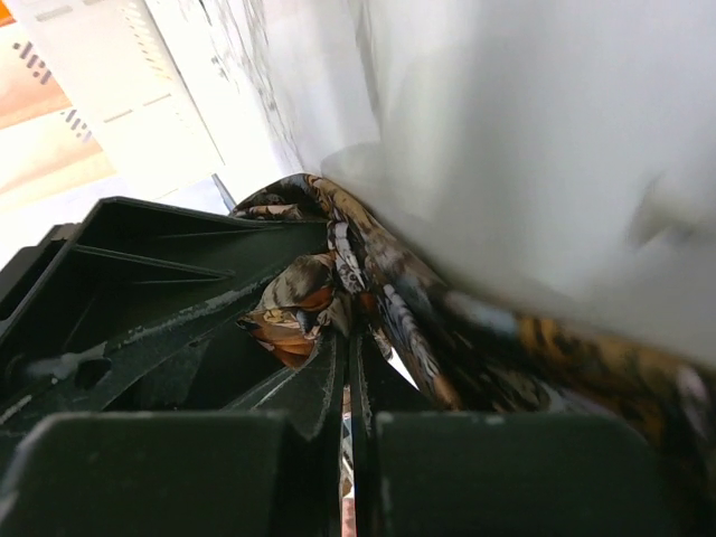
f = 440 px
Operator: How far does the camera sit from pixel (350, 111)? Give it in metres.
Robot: 0.10 m
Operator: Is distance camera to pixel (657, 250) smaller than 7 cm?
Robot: yes
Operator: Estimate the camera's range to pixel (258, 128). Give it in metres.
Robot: 0.19 m
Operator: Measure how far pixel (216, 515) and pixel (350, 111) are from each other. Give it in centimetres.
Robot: 8 cm
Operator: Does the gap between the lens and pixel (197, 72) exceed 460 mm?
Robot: no
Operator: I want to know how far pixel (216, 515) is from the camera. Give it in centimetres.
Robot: 3 cm
